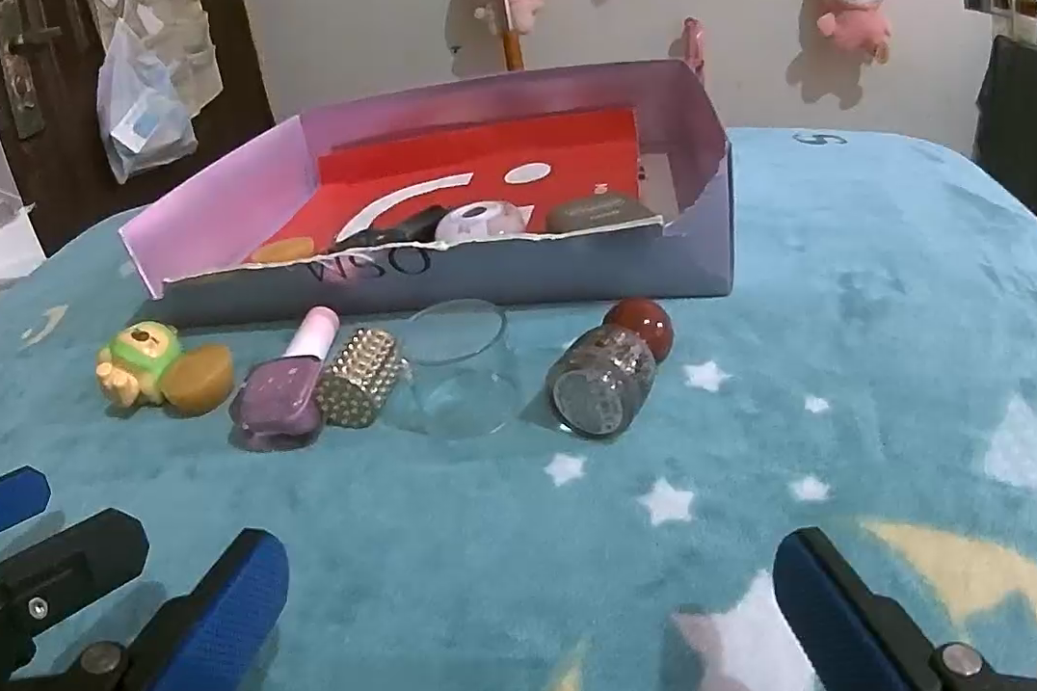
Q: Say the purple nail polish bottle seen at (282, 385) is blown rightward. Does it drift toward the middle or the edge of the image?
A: the middle
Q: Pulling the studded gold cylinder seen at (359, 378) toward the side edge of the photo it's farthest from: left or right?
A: right
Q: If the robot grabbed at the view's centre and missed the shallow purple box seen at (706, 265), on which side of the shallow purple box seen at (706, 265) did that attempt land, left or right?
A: left
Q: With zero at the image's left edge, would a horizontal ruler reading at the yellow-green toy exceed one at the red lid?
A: no
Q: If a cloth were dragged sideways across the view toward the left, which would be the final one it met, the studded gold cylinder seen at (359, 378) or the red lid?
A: the studded gold cylinder
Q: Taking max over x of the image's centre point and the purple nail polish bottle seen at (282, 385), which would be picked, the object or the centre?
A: the centre
